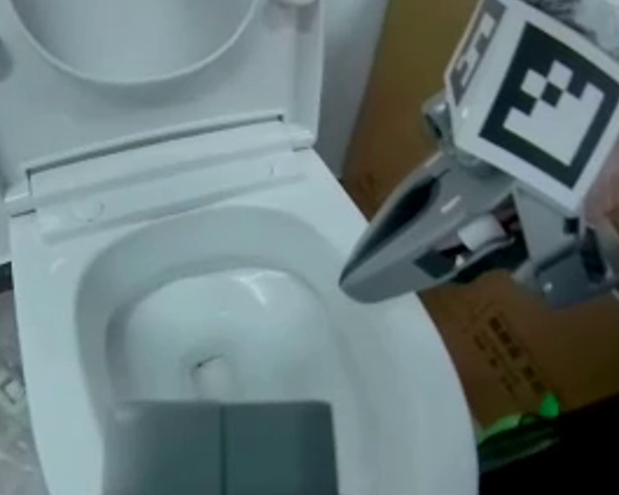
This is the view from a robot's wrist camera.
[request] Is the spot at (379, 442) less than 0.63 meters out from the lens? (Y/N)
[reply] Y
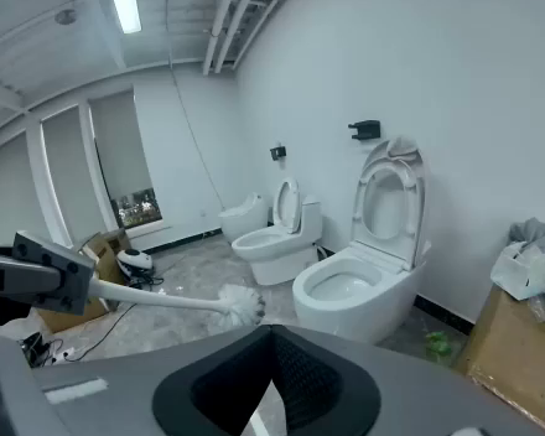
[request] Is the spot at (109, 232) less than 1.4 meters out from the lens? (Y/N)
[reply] N
